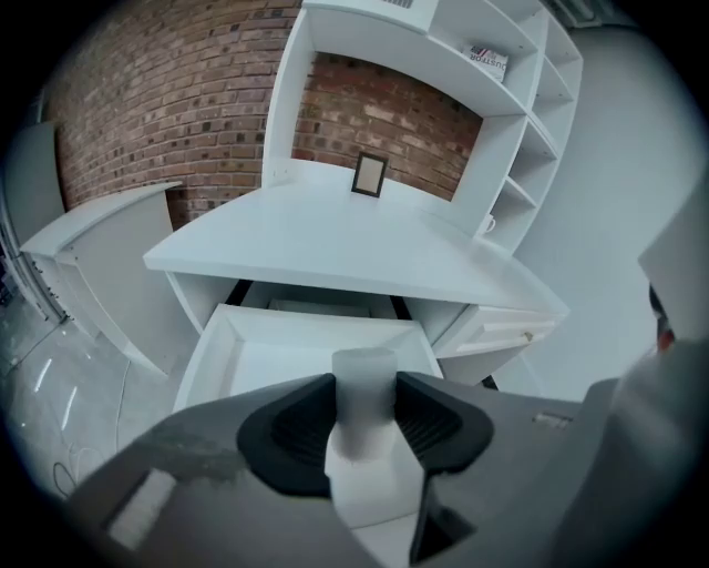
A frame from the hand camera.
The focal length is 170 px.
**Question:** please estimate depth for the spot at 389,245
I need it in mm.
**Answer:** 232 millimetres.

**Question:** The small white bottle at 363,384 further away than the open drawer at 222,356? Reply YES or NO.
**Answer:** NO.

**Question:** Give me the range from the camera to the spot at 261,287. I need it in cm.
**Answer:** 36.4 centimetres.

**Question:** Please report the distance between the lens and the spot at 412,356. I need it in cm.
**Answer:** 25.2 centimetres.

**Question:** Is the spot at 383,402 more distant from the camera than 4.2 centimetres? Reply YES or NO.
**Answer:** YES.

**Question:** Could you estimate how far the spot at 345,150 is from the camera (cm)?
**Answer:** 55.1 centimetres.

